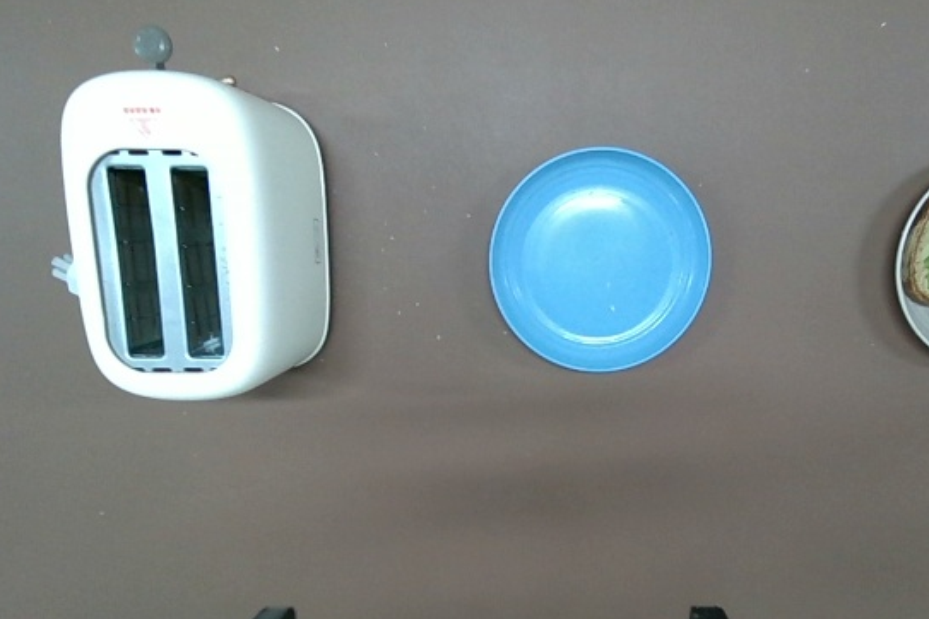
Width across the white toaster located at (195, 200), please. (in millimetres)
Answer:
186 mm
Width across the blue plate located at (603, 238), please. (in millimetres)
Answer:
198 mm
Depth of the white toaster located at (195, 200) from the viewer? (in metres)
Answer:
0.462 m
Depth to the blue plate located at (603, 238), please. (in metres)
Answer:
0.603 m
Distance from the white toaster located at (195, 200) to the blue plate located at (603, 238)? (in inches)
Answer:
13.0 in
